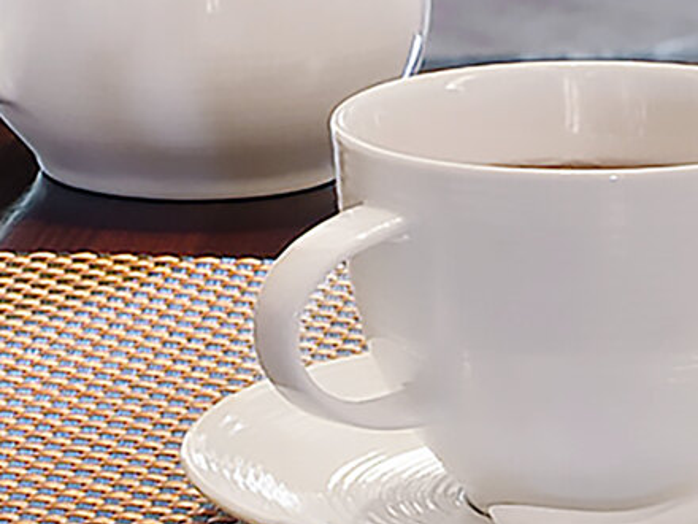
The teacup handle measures three centimetres across.
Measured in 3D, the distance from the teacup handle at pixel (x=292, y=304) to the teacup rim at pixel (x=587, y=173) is five centimetres.
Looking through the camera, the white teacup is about fifty-three centimetres away.
